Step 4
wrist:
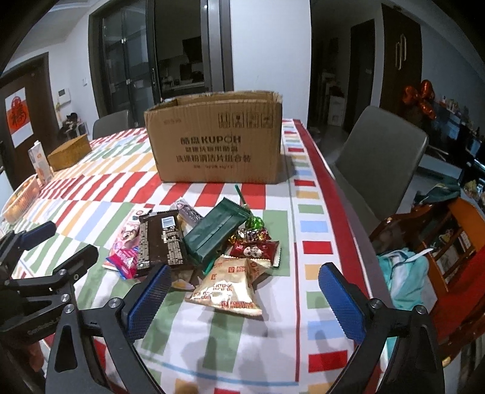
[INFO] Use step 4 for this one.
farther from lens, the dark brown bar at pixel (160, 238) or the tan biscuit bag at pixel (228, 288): The dark brown bar
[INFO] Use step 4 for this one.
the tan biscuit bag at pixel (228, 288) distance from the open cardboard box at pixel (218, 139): 9 inches
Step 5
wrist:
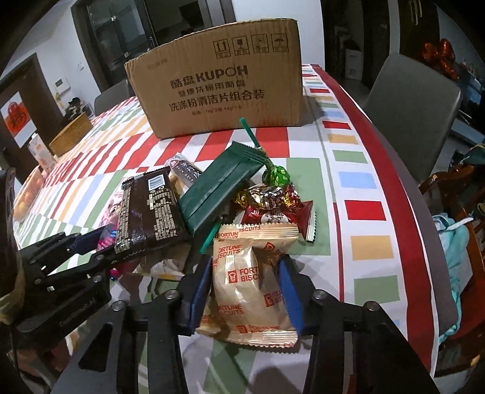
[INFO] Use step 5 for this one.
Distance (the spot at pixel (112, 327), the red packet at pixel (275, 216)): 5 inches
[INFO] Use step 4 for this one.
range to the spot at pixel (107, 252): 9 inches
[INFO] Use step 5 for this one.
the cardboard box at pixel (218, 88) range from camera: 8 inches
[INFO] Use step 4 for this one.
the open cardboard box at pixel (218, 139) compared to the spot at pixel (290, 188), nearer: The open cardboard box at pixel (218, 139)
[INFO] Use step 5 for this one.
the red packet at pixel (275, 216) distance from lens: 5 inches
